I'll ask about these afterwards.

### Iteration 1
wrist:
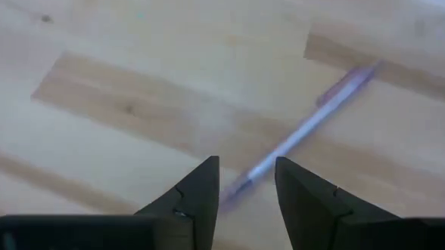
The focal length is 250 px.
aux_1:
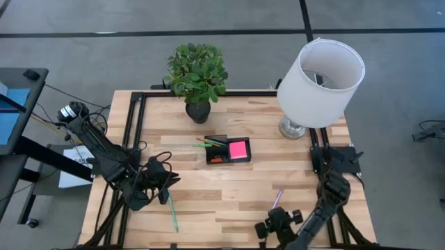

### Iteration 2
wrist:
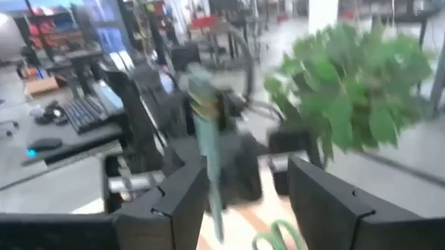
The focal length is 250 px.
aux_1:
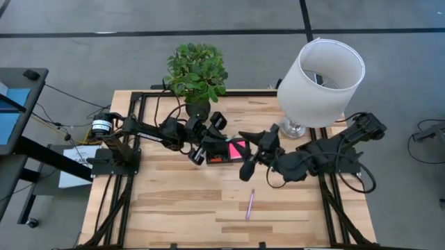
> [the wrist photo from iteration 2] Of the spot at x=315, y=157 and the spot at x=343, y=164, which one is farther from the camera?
the spot at x=343, y=164
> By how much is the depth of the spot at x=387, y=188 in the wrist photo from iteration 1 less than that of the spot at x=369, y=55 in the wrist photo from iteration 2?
158 millimetres
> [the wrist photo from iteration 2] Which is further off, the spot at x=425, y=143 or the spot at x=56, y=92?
the spot at x=56, y=92
